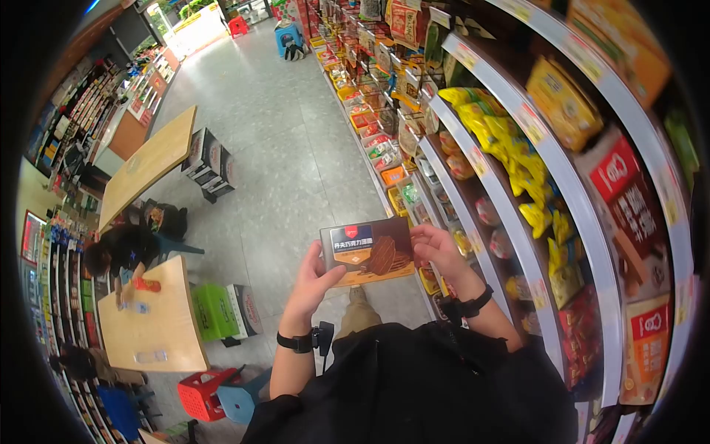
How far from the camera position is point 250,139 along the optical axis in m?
2.045

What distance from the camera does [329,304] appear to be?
1536 mm

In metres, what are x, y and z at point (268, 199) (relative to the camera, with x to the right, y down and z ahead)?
(-0.821, -0.207, 1.823)

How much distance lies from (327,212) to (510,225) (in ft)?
4.777

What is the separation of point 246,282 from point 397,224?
1.610 meters

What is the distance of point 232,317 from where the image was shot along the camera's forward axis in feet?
4.099

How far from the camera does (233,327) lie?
4.014ft

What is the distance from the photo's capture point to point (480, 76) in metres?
0.335

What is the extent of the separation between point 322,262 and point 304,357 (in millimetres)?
188

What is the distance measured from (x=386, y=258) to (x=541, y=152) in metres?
0.332

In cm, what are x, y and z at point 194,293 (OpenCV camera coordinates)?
(-109.5, 44.9, 111.7)

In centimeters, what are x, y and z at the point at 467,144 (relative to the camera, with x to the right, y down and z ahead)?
(26.0, -19.9, 50.3)

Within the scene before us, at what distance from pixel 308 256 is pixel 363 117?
1654 millimetres

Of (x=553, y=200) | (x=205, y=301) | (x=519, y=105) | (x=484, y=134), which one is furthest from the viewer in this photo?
(x=205, y=301)

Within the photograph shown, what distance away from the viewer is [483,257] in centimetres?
61.7

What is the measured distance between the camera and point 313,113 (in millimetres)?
2100

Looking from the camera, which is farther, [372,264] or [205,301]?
[205,301]

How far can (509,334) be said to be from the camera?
0.332m

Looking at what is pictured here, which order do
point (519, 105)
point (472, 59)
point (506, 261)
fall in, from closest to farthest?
point (519, 105) < point (472, 59) < point (506, 261)

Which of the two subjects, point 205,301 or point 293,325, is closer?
point 293,325

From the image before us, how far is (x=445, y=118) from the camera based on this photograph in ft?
1.767

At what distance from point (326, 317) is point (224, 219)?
124.1 centimetres
